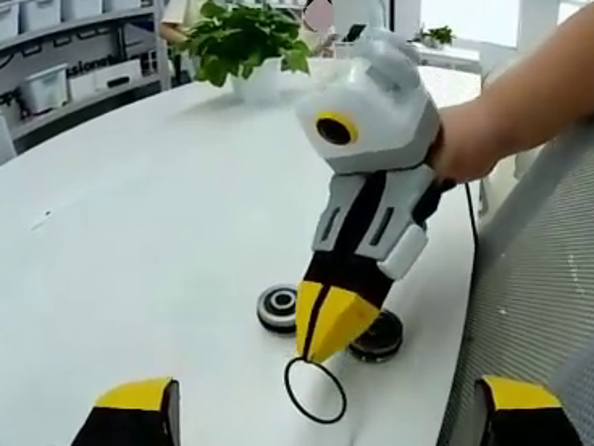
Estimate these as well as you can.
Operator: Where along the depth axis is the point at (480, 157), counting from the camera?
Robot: 23.1 cm
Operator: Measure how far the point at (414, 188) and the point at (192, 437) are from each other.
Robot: 21.2 cm
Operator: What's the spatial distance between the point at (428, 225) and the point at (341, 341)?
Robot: 23.4 cm
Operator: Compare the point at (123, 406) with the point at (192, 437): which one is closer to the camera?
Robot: the point at (123, 406)
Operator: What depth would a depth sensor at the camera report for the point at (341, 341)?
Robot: 18.5 cm
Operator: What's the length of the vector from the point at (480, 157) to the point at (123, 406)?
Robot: 26.5 cm
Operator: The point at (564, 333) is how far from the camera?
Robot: 17.4 cm
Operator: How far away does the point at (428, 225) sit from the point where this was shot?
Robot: 37.2 cm
